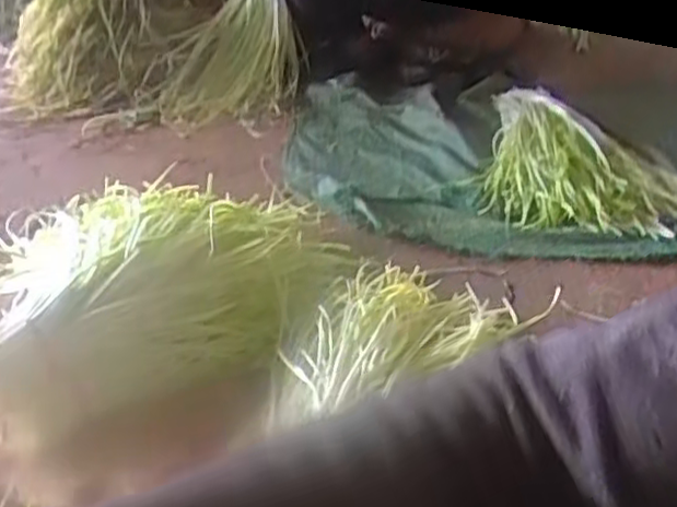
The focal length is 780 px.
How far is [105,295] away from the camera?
1.058 metres

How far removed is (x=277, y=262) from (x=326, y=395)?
302 millimetres

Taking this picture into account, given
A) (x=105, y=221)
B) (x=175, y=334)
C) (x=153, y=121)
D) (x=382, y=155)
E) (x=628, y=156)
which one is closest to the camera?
(x=175, y=334)

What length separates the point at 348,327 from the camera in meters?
1.142

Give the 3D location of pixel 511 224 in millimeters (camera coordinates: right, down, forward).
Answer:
(342, -57, 1573)

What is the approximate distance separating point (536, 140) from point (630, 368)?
1.605m

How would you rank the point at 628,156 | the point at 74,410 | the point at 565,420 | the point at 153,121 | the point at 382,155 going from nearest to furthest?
the point at 565,420
the point at 74,410
the point at 382,155
the point at 628,156
the point at 153,121

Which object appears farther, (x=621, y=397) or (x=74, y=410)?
(x=74, y=410)

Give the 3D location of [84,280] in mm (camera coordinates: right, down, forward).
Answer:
(-349, 37, 1065)

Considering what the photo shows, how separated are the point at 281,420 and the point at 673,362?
0.756 metres

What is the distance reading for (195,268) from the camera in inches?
46.06

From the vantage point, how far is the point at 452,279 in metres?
1.318

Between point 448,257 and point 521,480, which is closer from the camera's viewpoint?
point 521,480

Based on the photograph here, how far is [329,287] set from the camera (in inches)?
52.21

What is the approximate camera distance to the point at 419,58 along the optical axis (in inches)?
63.41

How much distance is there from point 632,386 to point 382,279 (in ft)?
3.189

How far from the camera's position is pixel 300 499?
29.1cm

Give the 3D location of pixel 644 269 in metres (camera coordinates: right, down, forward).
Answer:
(0.550, 0.029, 1.441)

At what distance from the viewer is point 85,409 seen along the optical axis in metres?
1.040

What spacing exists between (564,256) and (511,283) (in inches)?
6.70

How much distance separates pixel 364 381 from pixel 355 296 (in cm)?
19.4

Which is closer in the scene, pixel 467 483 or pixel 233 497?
pixel 233 497

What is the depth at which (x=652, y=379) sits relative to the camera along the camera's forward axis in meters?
0.294
